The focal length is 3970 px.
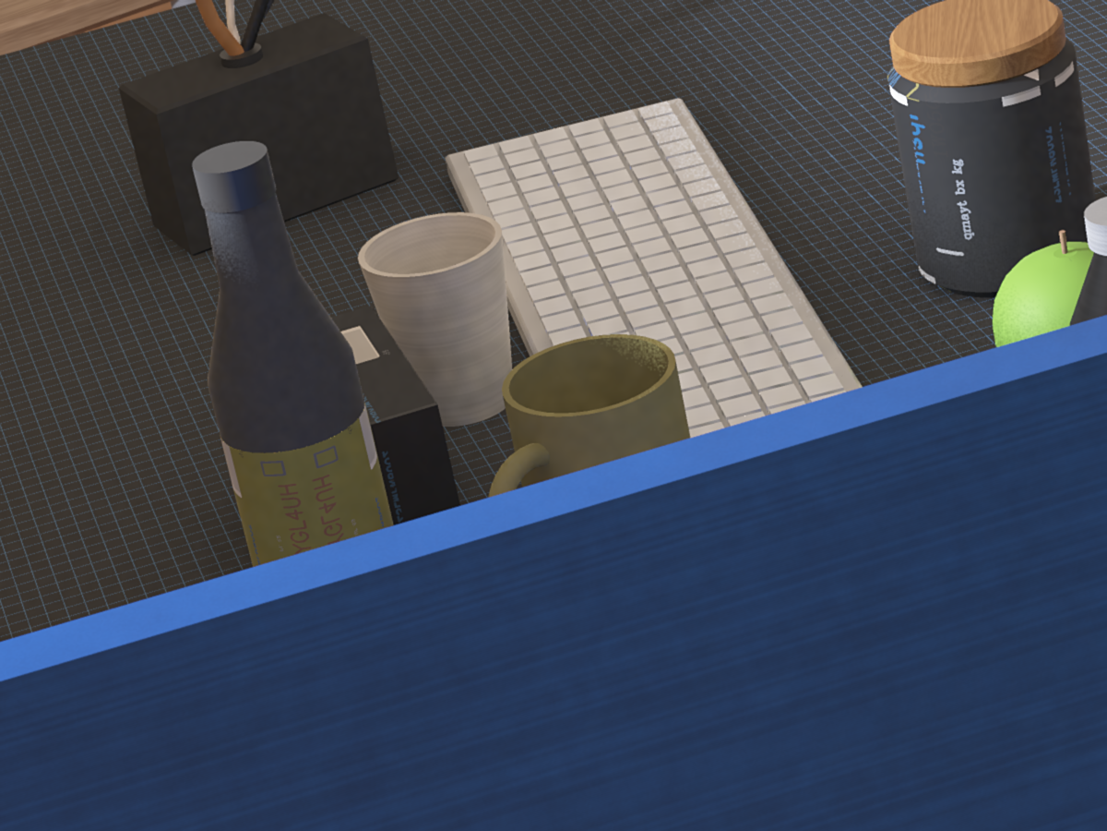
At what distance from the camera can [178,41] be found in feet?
7.79

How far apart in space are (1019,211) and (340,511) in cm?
39.9

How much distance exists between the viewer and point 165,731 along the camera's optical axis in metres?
0.98

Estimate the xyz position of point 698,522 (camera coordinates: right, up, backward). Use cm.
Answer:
(3.7, -2.7, -100.0)

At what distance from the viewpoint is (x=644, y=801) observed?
1.03m

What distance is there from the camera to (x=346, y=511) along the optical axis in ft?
5.25

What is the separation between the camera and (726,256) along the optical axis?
1910 mm

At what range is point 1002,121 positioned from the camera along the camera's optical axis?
1.81 metres

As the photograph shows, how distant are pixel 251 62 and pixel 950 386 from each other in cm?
110.4

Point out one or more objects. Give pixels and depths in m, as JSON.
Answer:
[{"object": "bottle", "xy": [281, 376], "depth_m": 1.572}, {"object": "cup", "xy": [446, 307], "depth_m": 1.804}]

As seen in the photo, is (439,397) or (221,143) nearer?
(439,397)

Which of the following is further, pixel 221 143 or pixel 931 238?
pixel 221 143

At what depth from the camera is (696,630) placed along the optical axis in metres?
1.01

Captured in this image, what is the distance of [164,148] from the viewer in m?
2.05

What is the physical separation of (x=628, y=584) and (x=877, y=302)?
0.89 m

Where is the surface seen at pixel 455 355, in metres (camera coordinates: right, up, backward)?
(-0.045, 0.028, -1.817)

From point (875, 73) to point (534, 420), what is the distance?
1.877 feet

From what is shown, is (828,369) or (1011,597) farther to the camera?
(828,369)
